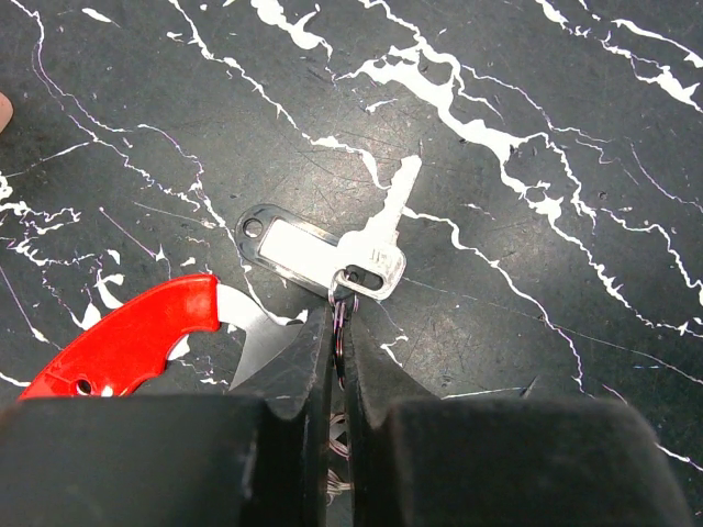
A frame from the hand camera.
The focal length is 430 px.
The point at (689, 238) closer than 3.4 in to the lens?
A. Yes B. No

B

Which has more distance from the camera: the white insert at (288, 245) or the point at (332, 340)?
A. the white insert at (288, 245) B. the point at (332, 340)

A

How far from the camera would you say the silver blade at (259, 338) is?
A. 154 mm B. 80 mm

A

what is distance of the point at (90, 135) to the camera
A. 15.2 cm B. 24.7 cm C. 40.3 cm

A

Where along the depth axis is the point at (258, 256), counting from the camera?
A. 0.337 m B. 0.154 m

B

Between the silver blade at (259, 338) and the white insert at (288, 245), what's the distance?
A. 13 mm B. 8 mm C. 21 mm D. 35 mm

D

